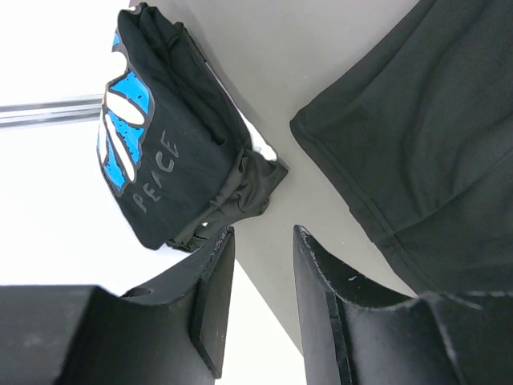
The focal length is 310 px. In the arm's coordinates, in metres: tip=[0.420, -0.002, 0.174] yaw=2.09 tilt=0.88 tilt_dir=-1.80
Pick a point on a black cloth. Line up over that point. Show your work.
Black cloth: pixel (409, 134)
Going straight down, the gripper lands at: (383, 174)
Gap right in the picture ≈ 0.014 m
Gap up in the picture ≈ 0.033 m
Picture right, in the arm's axes = (cos(yaw), sin(yaw)) = (cos(2.09), sin(2.09)) = (-0.496, 0.868)
Picture up, in the arm's axes = (-sin(yaw), cos(yaw)) = (-0.868, -0.496)
Move = gap right * picture right + gap up * picture up = 0.014 * (-0.496, 0.868) + 0.033 * (-0.868, -0.496) = (-0.036, -0.004) m
New position = tip + move = (0.420, -0.002) + (-0.036, -0.004) = (0.384, -0.006) m
Distance to move = sqrt((-0.036)^2 + (-0.004)^2) = 0.036 m
Lined up to begin with (within 0.02 m)? 0.036 >= 0.02, so no
